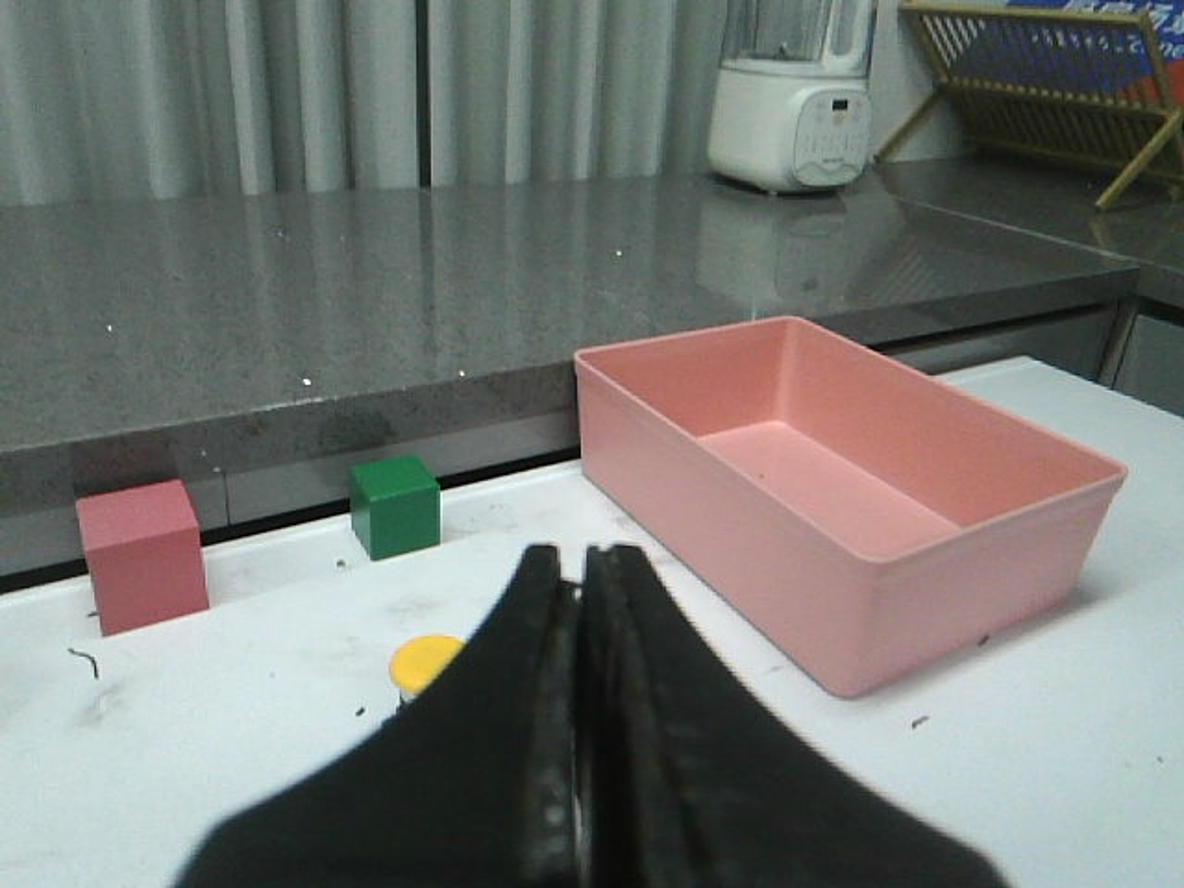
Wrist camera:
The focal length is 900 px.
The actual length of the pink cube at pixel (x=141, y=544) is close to eight centimetres.
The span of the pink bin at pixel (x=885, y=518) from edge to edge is thirty-five centimetres.
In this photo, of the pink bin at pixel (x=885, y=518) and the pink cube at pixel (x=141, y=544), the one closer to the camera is the pink cube.
